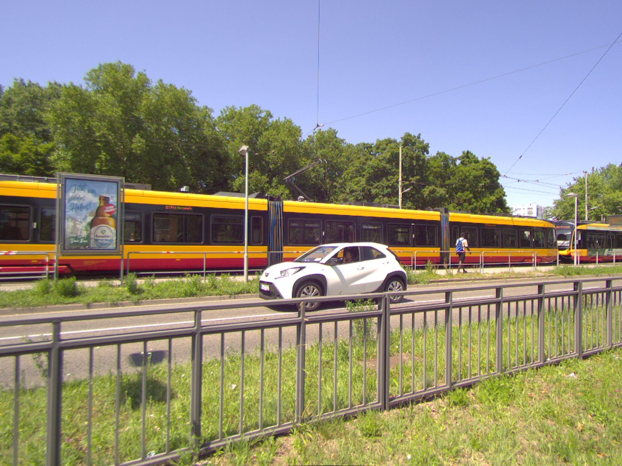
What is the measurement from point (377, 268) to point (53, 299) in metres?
7.45

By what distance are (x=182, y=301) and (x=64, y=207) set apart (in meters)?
3.61

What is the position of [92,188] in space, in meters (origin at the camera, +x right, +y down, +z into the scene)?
(-5.50, -1.08, 10.01)

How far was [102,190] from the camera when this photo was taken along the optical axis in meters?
10.1

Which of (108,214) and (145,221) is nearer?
(108,214)

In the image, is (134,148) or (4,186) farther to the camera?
(134,148)

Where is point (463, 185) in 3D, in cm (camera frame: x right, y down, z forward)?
(2226, -671, 5478)

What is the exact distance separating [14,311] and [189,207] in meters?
8.49

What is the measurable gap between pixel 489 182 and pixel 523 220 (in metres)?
39.2

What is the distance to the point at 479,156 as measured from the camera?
61725 mm

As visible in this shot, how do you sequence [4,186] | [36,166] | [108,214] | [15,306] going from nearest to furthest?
[15,306]
[108,214]
[4,186]
[36,166]

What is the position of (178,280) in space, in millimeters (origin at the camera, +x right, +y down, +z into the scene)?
(-3610, 1267, 10688)

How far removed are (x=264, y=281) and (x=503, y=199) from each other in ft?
210

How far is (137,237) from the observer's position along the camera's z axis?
57.3 feet

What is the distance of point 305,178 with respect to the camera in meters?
63.6

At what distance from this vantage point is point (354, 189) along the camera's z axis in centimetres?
4974

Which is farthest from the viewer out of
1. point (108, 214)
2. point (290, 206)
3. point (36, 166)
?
point (36, 166)

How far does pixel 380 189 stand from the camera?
48.6 m

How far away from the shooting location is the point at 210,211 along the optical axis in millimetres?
16765

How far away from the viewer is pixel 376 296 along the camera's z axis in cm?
1019

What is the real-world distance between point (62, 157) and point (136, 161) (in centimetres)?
741

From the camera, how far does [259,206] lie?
1782cm

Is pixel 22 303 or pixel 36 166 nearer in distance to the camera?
pixel 22 303
